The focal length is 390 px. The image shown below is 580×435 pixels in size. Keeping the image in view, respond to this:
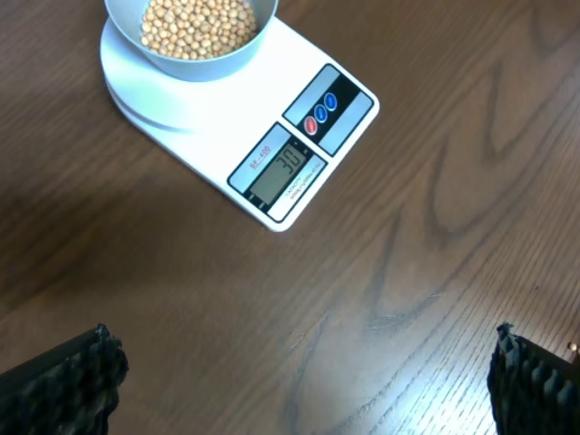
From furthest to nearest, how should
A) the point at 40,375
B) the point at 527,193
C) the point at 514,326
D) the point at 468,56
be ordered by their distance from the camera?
1. the point at 468,56
2. the point at 527,193
3. the point at 514,326
4. the point at 40,375

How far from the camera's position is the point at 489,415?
30.8 cm

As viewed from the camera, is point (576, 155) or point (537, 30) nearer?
point (576, 155)

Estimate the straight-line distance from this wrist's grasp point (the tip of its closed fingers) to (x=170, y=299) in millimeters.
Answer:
238

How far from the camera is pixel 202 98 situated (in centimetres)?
30.8

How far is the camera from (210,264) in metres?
0.32

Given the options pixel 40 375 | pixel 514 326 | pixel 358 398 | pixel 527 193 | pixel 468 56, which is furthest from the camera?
pixel 468 56

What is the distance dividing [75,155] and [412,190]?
288 millimetres

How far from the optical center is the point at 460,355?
31.7 cm

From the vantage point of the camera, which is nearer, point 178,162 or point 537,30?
point 178,162

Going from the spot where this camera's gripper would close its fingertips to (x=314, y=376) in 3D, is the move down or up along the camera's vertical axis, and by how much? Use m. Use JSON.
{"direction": "down", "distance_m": 0.090}

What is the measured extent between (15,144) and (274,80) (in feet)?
0.72

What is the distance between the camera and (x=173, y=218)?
0.33 meters

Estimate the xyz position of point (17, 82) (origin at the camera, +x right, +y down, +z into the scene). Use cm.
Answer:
(-23.1, -11.4, 34.1)

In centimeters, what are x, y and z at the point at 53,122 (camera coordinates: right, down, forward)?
(-19.7, -7.9, 33.5)

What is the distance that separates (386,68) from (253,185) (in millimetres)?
178

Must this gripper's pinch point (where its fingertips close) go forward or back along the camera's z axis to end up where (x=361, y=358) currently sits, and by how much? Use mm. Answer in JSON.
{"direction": "forward", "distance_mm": 216}

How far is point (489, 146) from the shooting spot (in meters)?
0.36

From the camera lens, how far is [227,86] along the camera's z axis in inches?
12.25

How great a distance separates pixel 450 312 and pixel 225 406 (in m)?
0.20

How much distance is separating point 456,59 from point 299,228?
9.22 inches

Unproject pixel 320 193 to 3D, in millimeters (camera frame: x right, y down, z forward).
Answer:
(27, -20, 338)

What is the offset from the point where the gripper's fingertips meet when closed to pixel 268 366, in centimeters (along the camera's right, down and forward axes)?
(-2.0, 8.2, 21.0)

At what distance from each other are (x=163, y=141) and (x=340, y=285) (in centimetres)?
18.4

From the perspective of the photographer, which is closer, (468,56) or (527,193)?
(527,193)

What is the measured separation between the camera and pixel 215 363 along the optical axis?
0.993 ft

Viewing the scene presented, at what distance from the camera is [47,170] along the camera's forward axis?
326mm
